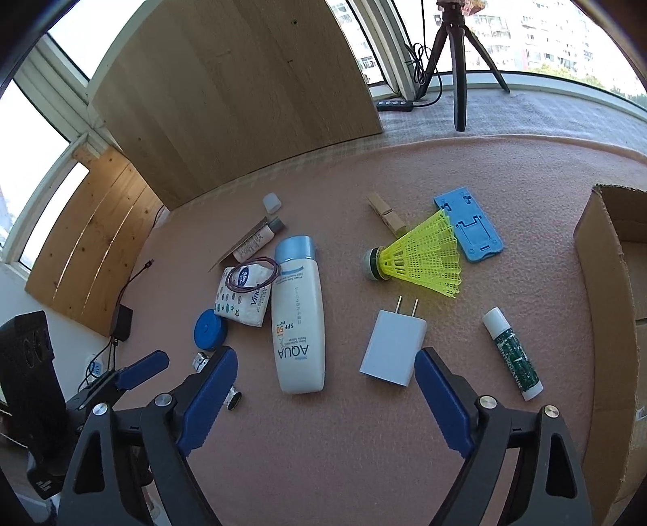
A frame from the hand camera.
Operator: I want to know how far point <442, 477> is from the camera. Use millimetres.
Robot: Maybe 115 mm.
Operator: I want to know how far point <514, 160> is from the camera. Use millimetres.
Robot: Maybe 192 mm.
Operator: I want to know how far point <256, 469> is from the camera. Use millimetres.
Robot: Maybe 169 mm.
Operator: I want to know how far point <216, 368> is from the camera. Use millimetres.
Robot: Maybe 89 mm.
